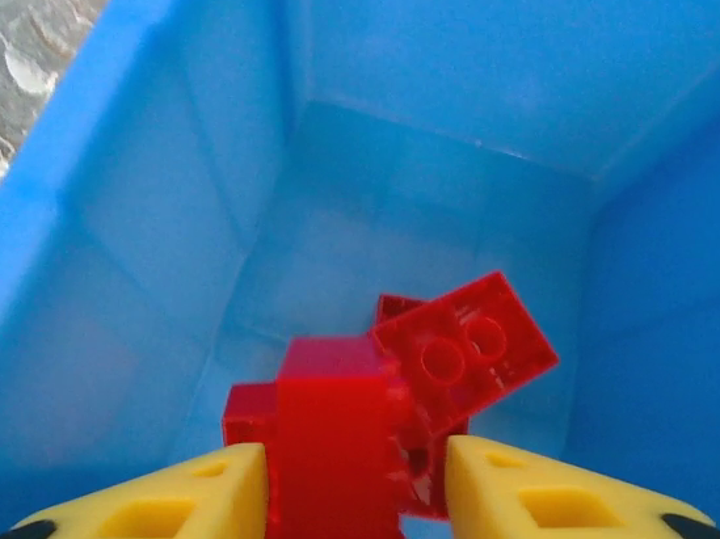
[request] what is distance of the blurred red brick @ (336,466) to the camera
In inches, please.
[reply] Somewhere near 3.3 inches.
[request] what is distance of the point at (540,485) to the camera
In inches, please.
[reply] Somewhere near 2.8 inches.
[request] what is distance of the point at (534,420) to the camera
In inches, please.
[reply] Somewhere near 7.0 inches.
